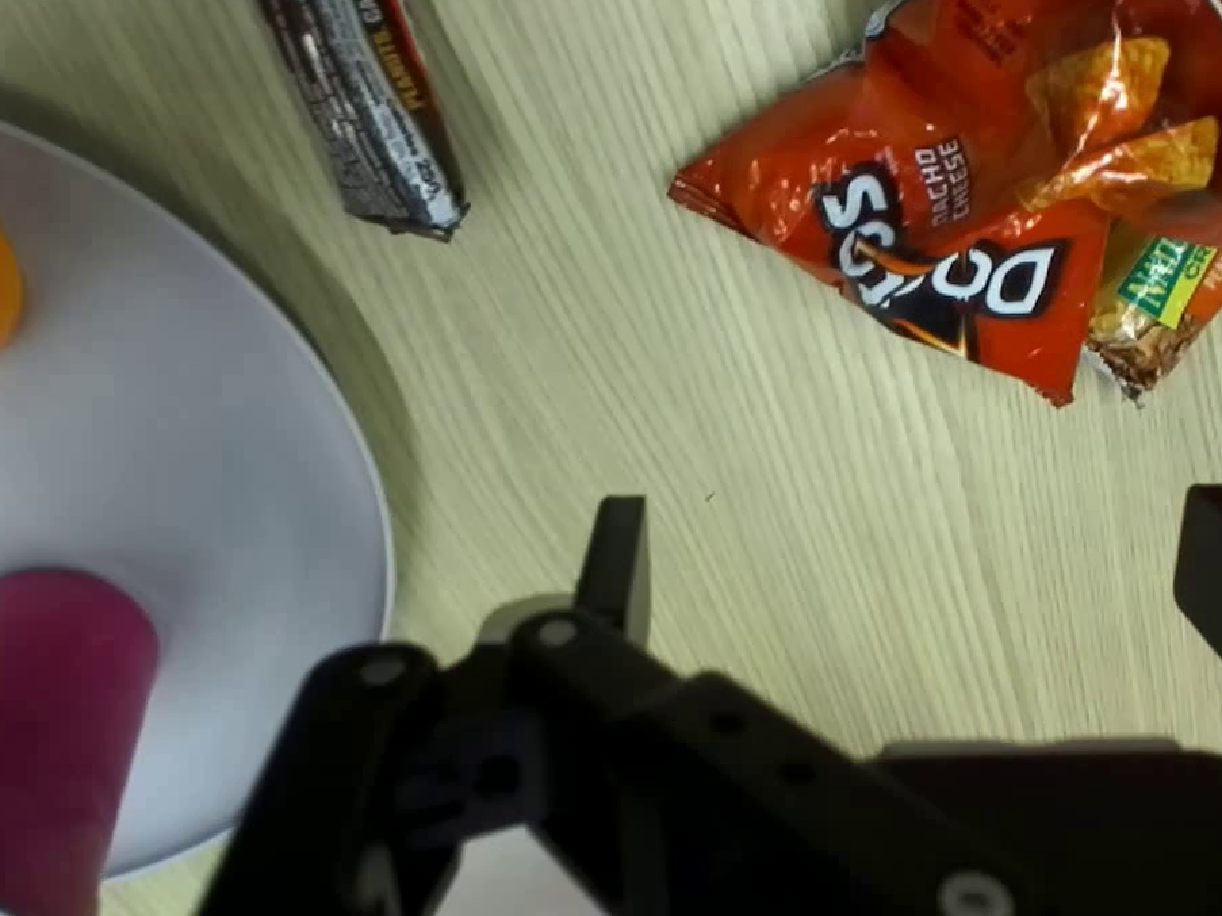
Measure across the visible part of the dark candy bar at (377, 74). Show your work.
Physical size ≈ 3.2 cm
Edge pixels: (304, 107), (421, 56)
Apparent size = √((421 - 304)² + (107 - 56)²) = 128 px
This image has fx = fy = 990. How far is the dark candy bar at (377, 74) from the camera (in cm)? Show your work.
Distance = focal length · physical size / apparent size = 990 · 3.2 / 128 = 24.8 cm
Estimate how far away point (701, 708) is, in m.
0.091
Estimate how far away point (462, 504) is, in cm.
31.6
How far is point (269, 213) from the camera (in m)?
0.268
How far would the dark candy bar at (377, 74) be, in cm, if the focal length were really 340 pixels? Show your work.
Distance = focal length · physical size / apparent size = 340 · 3.2 / 128 = 8.5 cm
